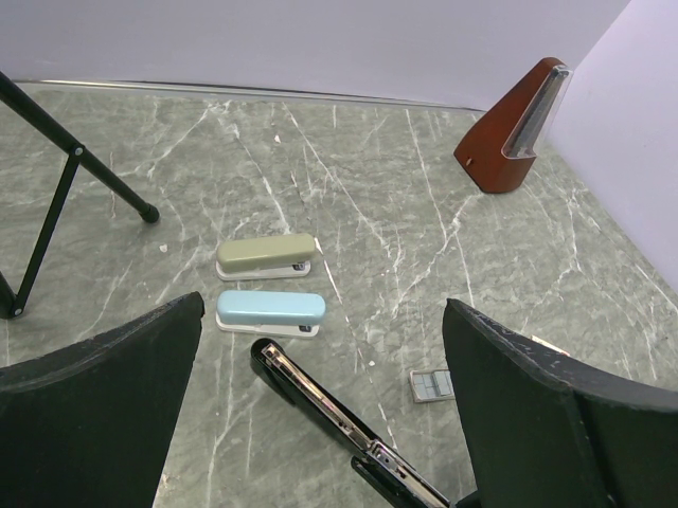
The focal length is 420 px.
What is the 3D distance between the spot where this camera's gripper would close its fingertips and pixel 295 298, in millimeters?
262

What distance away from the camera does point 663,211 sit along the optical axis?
72.8 centimetres

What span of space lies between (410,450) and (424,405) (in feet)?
0.163

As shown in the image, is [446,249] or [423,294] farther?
[446,249]

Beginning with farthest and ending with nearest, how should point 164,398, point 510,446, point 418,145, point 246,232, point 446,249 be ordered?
point 418,145
point 446,249
point 246,232
point 164,398
point 510,446

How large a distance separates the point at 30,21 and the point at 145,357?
1.982ft

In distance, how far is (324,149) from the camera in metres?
0.633

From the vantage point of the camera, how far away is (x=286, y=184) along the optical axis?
56.4 cm

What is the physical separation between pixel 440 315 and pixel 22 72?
63.5cm

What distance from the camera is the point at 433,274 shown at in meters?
0.549

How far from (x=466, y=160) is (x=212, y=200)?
0.433 metres

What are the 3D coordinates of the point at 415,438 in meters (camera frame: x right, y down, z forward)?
(0.078, 0.182, 0.411)

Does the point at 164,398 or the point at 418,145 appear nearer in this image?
the point at 164,398

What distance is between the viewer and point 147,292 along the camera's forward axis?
0.417 meters

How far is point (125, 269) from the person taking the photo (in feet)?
1.391

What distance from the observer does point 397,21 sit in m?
0.665

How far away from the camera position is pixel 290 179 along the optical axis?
573mm

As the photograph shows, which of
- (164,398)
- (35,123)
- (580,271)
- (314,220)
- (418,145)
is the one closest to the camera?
(164,398)

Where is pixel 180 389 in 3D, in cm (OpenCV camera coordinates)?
(-5.0, 4.2, 13.1)

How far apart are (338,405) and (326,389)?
36mm

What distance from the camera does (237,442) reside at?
14.24 inches

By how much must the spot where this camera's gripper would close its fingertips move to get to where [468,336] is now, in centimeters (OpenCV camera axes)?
(4.4, 0.5, -3.0)

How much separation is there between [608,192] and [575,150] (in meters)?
0.115

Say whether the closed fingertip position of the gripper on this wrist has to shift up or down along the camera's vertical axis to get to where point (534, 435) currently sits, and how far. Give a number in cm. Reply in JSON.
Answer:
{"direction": "down", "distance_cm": 1.7}

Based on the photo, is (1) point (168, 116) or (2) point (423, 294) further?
(1) point (168, 116)

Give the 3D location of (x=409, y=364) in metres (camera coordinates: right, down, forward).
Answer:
(0.080, 0.120, 0.459)

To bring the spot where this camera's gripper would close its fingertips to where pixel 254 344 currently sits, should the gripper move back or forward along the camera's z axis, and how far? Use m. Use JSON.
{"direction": "forward", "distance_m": 0.241}
